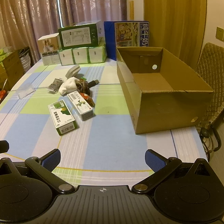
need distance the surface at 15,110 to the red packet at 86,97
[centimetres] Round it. Straight line: 31 cm.
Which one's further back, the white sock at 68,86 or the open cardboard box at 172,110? That's the white sock.
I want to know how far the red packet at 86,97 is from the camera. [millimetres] I'd say 395 mm.
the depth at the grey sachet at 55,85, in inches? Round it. Depth: 19 in.
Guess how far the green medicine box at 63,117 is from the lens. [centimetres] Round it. 33 cm or so.
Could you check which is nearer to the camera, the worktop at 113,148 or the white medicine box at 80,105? Pretty sure it's the worktop.
